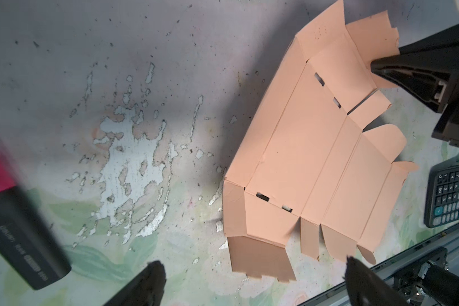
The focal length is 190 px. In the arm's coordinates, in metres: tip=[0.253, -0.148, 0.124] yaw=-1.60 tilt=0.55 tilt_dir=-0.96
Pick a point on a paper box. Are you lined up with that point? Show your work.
Paper box: at (315, 170)
Going straight down, the gripper lands at: (206, 192)
Error right in the image: about 0.140 m
Error up in the image: about 0.009 m
Image right, in the arm's axes = (cos(yaw), sin(yaw)) = (cos(-1.60), sin(-1.60)) = (-0.029, -1.000)
Image up, in the arm's axes = (-sin(yaw), cos(yaw)) = (1.000, -0.029)
Move = error right * image right + error up * image up = 0.140 * (-0.029, -1.000) + 0.009 * (1.000, -0.029) = (0.005, -0.140) m
New position = tip + move = (0.253, -0.148) + (0.005, -0.140) = (0.258, -0.288) m
Distance to move = sqrt(0.005^2 + (-0.140)^2) = 0.140 m
Lined up (within 0.02 m)? 0.140 >= 0.02, so no
